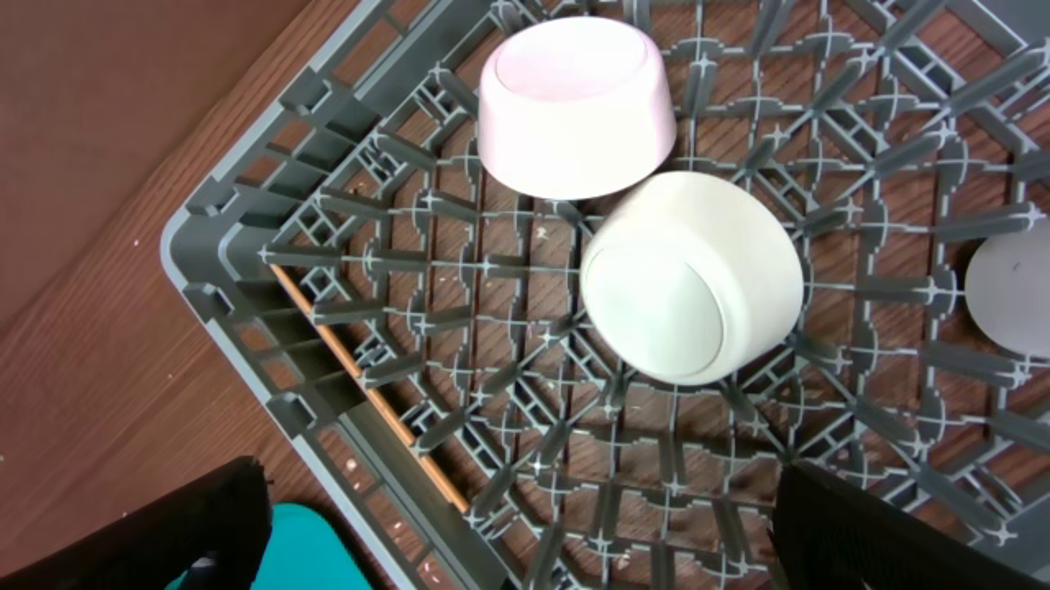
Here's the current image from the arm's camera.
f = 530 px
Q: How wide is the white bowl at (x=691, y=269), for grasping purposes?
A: approximately 108 mm
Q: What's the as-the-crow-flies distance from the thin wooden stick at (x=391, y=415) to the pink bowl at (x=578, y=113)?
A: approximately 254 mm
